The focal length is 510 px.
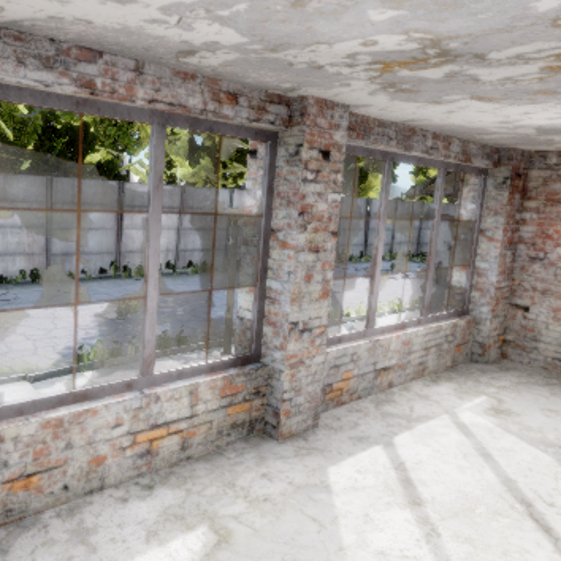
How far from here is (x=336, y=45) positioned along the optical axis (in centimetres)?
300

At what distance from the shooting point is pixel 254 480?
423cm

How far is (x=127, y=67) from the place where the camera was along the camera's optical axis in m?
3.33

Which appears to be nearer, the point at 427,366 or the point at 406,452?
the point at 406,452

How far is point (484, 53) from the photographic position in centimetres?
312

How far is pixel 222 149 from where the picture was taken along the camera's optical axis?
24.1 meters

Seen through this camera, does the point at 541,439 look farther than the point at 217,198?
No

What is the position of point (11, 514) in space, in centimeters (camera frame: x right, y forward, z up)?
(-184, 326, -159)

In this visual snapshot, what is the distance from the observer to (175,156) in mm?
25881

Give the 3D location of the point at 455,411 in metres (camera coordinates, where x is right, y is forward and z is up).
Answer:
(1.94, 6.28, -1.49)

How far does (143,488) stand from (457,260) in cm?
619

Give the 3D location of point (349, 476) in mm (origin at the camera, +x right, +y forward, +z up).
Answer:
(541, 4520, -1654)

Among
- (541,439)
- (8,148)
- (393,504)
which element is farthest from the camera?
(8,148)

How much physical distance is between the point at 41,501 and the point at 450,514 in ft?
10.0

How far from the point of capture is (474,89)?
4.09m

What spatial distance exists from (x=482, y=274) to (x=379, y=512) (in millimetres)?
5037

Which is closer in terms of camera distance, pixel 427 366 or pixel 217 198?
pixel 427 366

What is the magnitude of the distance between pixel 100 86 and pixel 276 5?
1446 millimetres

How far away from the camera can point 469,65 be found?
3.40 metres

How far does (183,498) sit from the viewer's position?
385cm

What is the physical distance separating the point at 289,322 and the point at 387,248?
1200 inches

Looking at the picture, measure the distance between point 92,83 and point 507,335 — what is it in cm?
750

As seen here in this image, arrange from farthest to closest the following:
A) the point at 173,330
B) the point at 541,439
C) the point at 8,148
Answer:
the point at 8,148 → the point at 173,330 → the point at 541,439
